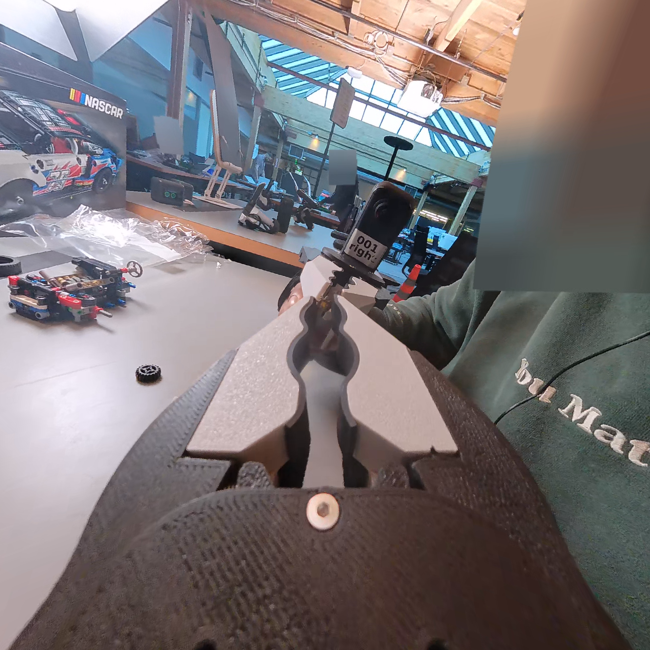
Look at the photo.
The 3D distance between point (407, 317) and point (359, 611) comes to 38.6 cm.
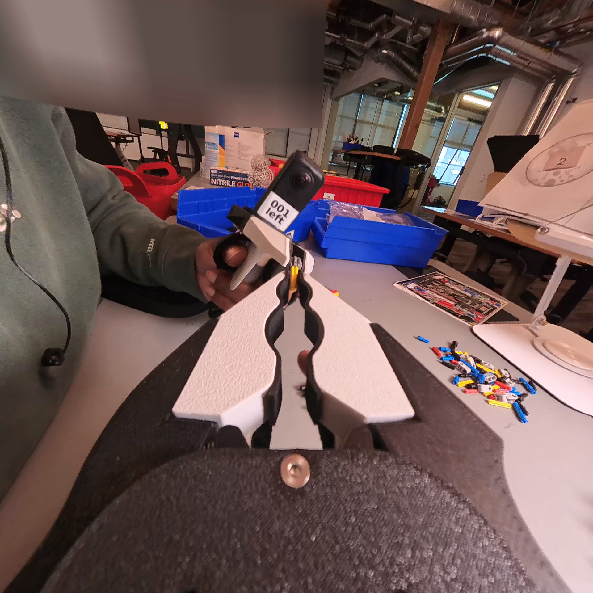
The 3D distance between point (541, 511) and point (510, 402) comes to 11.6 cm.
